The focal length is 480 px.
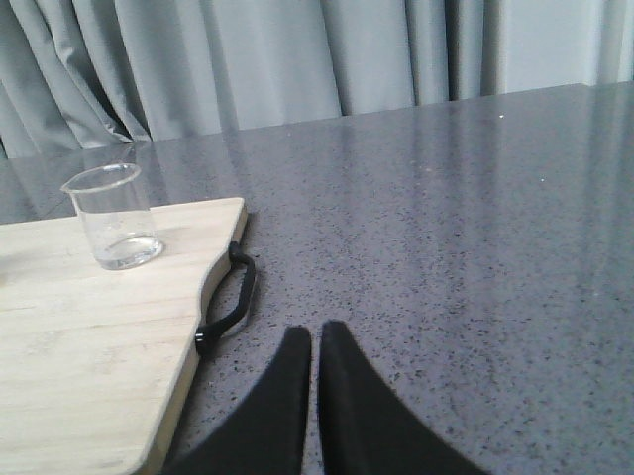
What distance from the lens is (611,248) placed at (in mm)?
307

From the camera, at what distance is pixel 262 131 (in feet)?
2.348

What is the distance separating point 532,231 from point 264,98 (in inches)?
19.34

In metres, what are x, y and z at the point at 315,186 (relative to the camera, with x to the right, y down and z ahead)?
(-0.005, -0.040, 0.479)

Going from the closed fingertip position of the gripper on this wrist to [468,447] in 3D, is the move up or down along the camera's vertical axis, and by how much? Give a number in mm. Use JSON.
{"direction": "down", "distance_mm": 55}

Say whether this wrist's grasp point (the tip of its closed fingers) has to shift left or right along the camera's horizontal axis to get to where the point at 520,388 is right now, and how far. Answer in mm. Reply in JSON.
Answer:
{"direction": "right", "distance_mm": 87}

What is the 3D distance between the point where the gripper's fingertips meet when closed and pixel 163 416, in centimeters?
12.0

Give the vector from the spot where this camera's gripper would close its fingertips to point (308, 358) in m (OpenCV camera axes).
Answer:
(-0.003, -0.006, -0.022)

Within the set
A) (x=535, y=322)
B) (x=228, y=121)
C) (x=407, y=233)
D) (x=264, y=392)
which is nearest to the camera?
(x=264, y=392)

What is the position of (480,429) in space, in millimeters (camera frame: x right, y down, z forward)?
(65, 82, 198)

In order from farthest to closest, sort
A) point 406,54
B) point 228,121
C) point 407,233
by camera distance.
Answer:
1. point 228,121
2. point 406,54
3. point 407,233

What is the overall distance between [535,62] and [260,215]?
507mm

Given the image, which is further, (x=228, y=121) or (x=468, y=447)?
(x=228, y=121)

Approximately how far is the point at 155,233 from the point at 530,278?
0.249m

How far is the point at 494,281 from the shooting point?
29.2cm

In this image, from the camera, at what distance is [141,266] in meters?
0.330

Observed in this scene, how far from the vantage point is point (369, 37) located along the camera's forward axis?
0.684m

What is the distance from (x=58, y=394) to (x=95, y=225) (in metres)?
0.124

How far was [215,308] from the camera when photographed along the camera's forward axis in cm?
30.4

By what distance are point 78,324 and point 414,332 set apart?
187 mm

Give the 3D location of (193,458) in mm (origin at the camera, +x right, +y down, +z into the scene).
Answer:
(-17, 30, 64)

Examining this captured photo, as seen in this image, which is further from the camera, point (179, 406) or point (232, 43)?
point (232, 43)

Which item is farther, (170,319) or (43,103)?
(43,103)

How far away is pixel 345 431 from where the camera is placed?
71 millimetres

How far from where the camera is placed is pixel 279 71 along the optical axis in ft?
2.288

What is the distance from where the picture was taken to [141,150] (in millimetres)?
697

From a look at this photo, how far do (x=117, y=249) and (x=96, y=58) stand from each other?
1.539 feet
